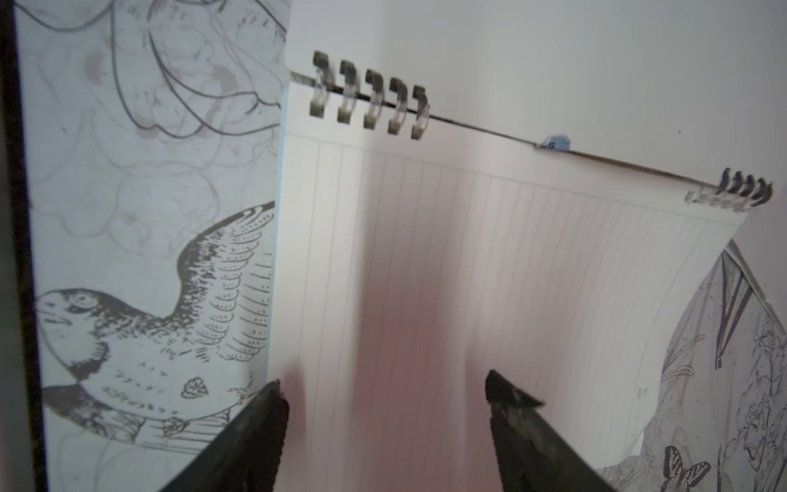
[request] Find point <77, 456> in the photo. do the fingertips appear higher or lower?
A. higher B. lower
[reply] A
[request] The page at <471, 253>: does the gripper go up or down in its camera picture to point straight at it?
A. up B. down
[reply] A
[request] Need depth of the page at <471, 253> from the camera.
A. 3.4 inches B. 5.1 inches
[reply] B
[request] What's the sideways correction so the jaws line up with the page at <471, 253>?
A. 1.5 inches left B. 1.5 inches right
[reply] B
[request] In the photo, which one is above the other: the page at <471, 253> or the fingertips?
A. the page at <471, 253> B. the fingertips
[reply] A
